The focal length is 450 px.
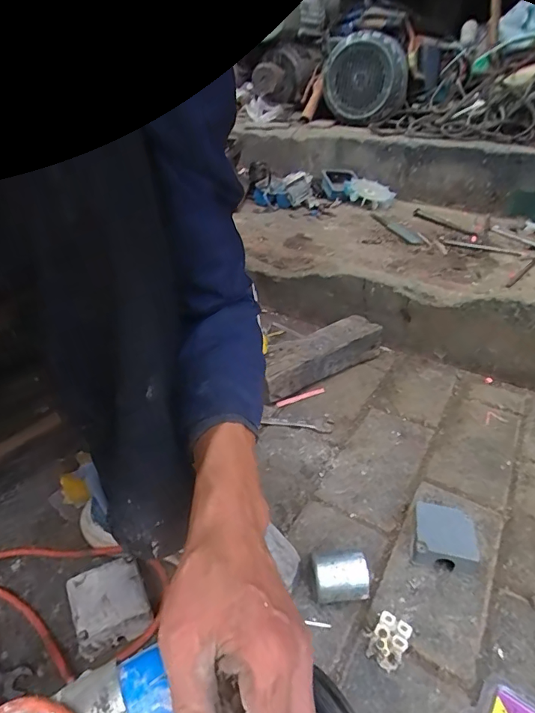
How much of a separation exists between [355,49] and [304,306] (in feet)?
3.453

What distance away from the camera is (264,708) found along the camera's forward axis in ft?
0.710

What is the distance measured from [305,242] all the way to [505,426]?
60.3 cm

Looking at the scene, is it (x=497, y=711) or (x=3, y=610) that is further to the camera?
(x=3, y=610)

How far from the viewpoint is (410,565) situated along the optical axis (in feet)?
1.809

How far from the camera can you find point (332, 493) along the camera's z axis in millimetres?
650

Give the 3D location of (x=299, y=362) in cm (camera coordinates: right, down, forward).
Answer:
(5.7, 1.1, 81.0)

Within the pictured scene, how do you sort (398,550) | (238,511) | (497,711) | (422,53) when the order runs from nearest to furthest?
(238,511) < (497,711) < (398,550) < (422,53)

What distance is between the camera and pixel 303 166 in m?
1.527

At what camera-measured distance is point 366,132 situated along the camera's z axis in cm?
148.3

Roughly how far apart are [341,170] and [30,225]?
1397mm

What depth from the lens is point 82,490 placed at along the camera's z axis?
60.4cm

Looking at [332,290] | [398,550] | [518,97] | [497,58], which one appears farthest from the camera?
[497,58]

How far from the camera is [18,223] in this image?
237 mm

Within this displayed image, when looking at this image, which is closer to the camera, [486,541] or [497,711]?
[497,711]

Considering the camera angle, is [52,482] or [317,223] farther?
[317,223]

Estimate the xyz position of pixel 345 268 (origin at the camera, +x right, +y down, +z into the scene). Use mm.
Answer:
(176, -198, 1012)

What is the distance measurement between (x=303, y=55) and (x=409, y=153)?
66.9 cm

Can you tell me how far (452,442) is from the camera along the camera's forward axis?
757 millimetres

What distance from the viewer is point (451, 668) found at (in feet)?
1.528

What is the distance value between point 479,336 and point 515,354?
7.7 cm

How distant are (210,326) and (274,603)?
208mm

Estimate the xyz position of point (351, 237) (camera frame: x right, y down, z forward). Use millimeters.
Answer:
(215, -306, 1162)
